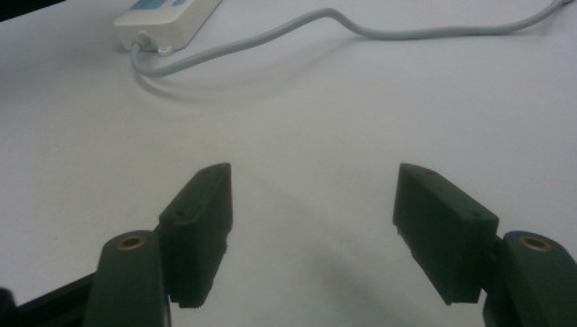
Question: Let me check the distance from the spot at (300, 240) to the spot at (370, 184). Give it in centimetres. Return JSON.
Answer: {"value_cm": 5.3}

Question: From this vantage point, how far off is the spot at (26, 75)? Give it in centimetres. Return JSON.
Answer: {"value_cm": 29.1}

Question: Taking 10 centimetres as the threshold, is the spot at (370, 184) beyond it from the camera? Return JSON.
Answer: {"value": true}

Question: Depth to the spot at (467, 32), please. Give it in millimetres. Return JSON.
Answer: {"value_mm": 265}

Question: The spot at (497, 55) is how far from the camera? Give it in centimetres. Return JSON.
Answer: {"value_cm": 24.4}

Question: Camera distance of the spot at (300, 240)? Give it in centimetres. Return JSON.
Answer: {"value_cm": 15.4}

